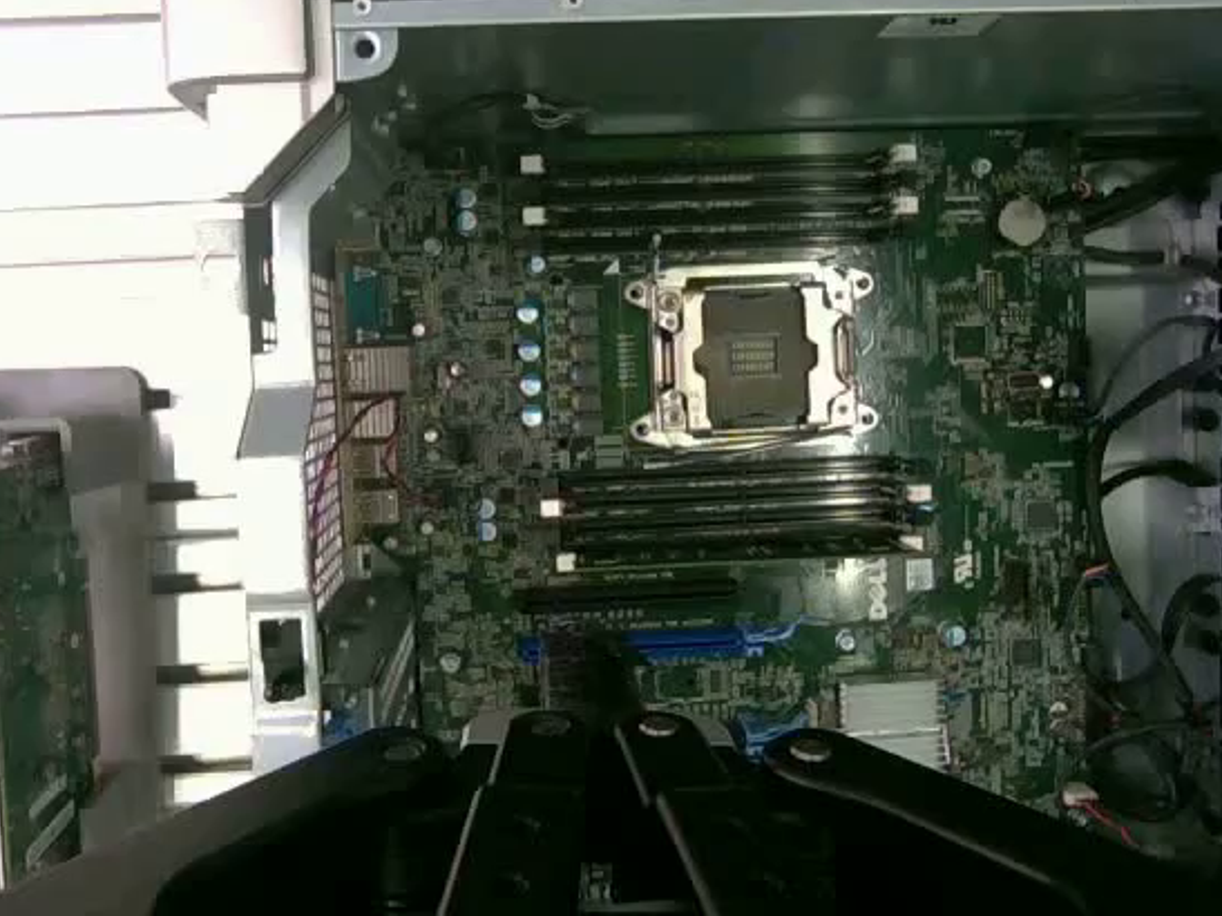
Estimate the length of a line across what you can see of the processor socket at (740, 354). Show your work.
True size ≈ 8.2 cm
Endpoints: (650, 358), (851, 351)
Size in pixels = sqrt((851 - 650)^2 + (358 - 351)^2) = 201 px
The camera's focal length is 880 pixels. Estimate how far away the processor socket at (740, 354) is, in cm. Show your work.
Depth = focal length * true size / size in pixels = 880 * 8.2 / 201 = 35.9 cm
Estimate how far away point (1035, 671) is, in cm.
36.8
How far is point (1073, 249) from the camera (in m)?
0.364
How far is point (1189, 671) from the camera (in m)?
0.367
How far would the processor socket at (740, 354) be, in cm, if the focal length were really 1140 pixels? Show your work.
Depth = focal length * true size / size in pixels = 1140 * 8.2 / 201 = 46.5 cm
